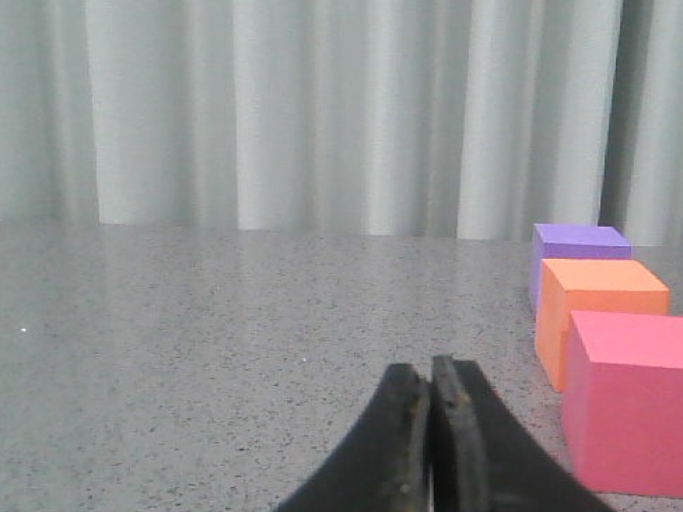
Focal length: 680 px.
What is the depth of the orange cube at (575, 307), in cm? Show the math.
Physical size ≈ 7.8 cm
Opposite edges: (536, 336), (639, 261)
Apparent size = sqrt((639 - 536)^2 + (336 - 261)^2) = 127 px
Depth = focal length * physical size / apparent size = 680 * 7.8 / 127 = 41.8 cm
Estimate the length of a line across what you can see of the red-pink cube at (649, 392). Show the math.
Physical size ≈ 8.4 cm
Opposite edges: (642, 494), (656, 315)
Apparent size = sqrt((656 - 642)^2 + (494 - 315)^2) = 180 px
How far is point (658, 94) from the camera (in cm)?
67.9
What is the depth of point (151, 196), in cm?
72.7
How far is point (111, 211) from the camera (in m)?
0.71
